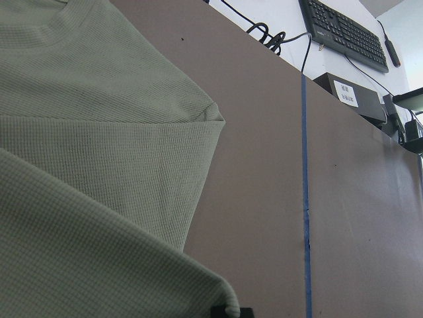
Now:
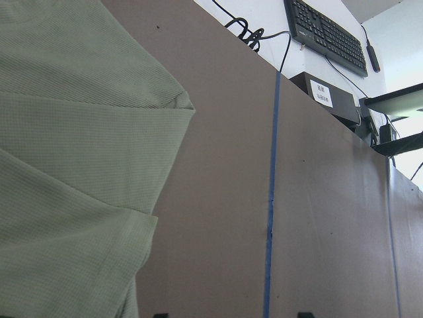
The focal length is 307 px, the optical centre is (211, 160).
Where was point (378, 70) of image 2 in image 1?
[398, 65]
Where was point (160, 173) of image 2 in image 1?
[195, 189]
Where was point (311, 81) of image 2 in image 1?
[335, 81]
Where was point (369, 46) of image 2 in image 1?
[387, 40]
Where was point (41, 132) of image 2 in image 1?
[75, 156]
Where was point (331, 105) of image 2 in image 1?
[356, 105]
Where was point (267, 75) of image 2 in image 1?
[292, 80]
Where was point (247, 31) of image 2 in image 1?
[267, 36]
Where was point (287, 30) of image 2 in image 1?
[306, 31]
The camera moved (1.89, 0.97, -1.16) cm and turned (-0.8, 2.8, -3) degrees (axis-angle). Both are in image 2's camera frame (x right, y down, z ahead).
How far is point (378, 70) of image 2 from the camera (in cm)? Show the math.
Same point in image 1: (398, 65)
Lens distortion: small
Without the rotation = (398, 65) rotated by (0.8, -2.8, 3) degrees = (383, 72)
Parallax in x = 383 - 378 = 5 px, too small to triangulate
Depth by eye: about 120.5 cm
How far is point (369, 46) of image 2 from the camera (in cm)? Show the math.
Same point in image 1: (387, 40)
Lens distortion: small
Without the rotation = (387, 40) rotated by (0.8, -2.8, 3) degrees = (374, 47)
Parallax in x = 374 - 369 = 5 px, too small to triangulate
Depth by eye: about 121.9 cm
